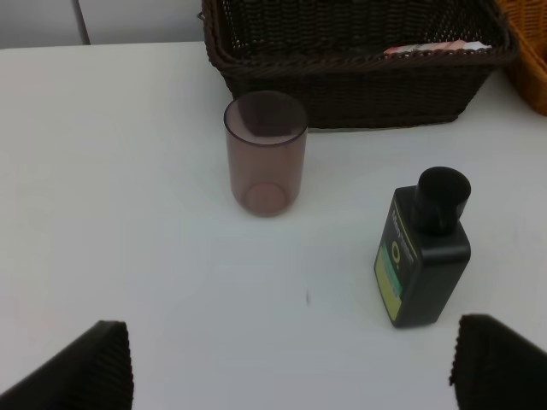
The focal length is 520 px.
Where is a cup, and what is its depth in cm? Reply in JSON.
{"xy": [266, 154], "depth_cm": 40.4}
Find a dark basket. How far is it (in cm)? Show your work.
Location: (359, 95)
Opposite edges: (213, 65), (503, 65)
Size in the image = 503 − 213 = 290 px
True size ≈ 26.8 cm
Depth = focal length × true size ÷ size in the image = 520 × 26.8 ÷ 290 = 48.1 cm
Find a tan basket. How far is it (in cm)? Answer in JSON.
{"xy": [532, 51], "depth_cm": 55.4}
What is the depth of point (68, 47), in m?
0.626
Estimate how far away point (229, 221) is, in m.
0.469
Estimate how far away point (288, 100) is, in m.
0.436
